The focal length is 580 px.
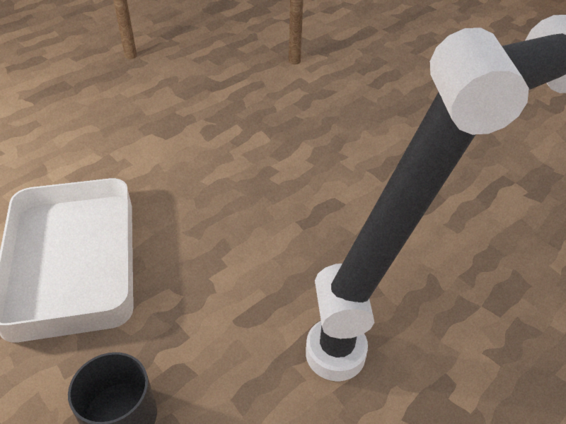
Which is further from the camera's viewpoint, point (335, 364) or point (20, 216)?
point (20, 216)

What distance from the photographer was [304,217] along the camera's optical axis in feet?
3.237

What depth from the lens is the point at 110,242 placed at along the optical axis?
0.936m

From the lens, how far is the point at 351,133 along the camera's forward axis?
1.149m

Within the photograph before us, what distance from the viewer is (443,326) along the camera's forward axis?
2.749 ft

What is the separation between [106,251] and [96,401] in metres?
0.256

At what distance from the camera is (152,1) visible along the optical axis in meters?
1.535

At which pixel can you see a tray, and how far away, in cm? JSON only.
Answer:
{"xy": [66, 260], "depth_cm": 90.8}

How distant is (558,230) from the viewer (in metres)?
0.975

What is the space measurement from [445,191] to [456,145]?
21.35 inches

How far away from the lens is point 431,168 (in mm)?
532

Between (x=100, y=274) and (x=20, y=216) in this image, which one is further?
(x=20, y=216)

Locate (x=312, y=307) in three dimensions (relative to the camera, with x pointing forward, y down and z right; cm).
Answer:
(85.7, 14.2, 4.4)

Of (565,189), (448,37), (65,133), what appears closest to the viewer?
(448,37)

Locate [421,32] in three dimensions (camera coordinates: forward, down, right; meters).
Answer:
(1.438, -0.446, 0.344)

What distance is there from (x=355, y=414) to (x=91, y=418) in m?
0.335

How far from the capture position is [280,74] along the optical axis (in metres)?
1.296

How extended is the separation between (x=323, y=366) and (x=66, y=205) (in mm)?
533
